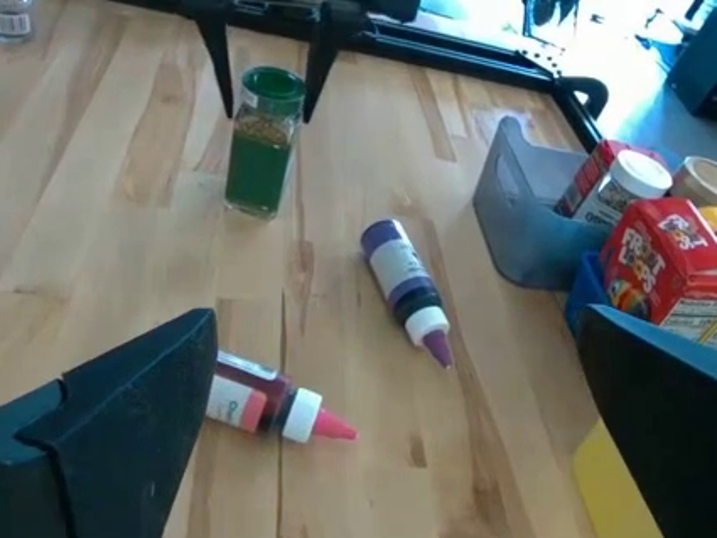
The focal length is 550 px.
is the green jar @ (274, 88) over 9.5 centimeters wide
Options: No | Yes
No
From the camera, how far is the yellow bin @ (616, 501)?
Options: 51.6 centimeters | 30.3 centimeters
30.3 centimeters
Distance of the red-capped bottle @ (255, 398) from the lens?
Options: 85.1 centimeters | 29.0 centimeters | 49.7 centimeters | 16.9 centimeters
29.0 centimeters
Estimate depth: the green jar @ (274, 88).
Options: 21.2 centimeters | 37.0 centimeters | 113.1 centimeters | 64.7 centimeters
37.0 centimeters
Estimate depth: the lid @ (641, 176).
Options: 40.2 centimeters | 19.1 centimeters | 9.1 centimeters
40.2 centimeters
